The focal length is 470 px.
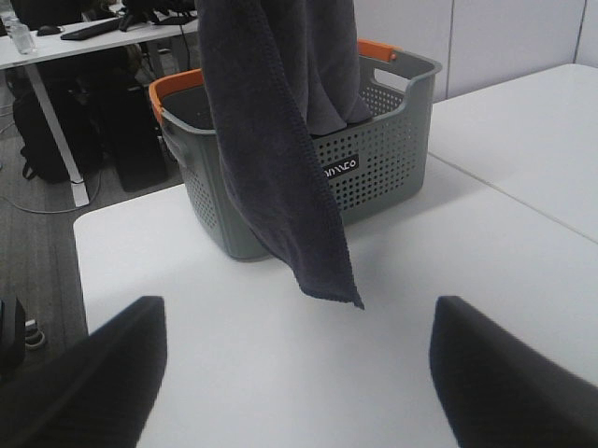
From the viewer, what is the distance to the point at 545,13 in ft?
3.370

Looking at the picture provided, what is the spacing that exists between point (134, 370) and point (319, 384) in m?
0.377

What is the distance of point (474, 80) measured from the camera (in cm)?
102.7

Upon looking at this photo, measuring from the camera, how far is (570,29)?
1.082 meters

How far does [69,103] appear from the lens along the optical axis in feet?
6.334

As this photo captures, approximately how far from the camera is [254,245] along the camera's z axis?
0.592 meters

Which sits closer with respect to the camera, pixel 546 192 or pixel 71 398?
pixel 71 398

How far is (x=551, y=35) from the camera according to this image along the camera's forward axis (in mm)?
1065

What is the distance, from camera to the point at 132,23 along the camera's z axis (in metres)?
1.844

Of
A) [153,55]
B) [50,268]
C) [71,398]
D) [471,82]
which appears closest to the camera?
[71,398]

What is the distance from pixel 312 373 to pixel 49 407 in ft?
1.353

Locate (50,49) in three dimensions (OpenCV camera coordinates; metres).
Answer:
(-0.887, -0.569, 1.687)

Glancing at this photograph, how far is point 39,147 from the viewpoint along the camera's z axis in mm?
1879

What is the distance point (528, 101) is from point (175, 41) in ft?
4.655

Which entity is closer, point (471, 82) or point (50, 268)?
point (471, 82)

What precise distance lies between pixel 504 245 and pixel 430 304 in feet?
0.480

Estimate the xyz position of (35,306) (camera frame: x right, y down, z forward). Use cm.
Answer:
(-78.5, 29.5, 140.8)

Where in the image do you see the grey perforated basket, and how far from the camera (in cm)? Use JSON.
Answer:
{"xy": [374, 159], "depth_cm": 60.5}
